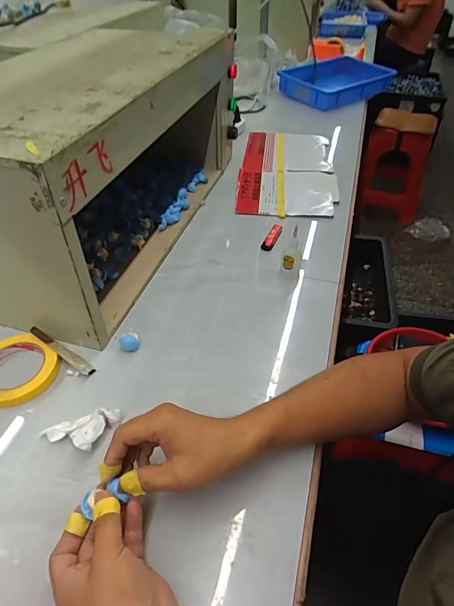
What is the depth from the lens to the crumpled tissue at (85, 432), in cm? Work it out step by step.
Opposite edges: (47, 439), (120, 412)
Real size across the line of sight ≈ 9.3 cm
Size in pixels = √((120 − 47)² + (439 − 412)²) = 78 px
Focal length ≈ 400 px
Depth = focal length × real size / size in pixels = 400 × 9.3 / 78 = 47.7 cm
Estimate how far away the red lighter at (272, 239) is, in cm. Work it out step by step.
Opposite edges: (279, 224), (264, 251)
Real size across the line of sight ≈ 5.9 cm
Size in pixels = √((279 − 264)² + (251 − 224)²) = 31 px
Depth = focal length × real size / size in pixels = 400 × 5.9 / 31 = 76.1 cm
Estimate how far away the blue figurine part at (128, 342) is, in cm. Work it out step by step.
Opposite edges: (118, 342), (140, 342)
Real size across the line of sight ≈ 3.1 cm
Size in pixels = 140 − 118 = 22 px
Depth = focal length × real size / size in pixels = 400 × 3.1 / 22 = 56.4 cm
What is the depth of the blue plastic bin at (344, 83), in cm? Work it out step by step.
Opposite edges: (282, 93), (396, 71)
Real size across the line of sight ≈ 40.9 cm
Size in pixels = √((396 − 282)² + (93 − 71)²) = 116 px
Depth = focal length × real size / size in pixels = 400 × 40.9 / 116 = 141.0 cm
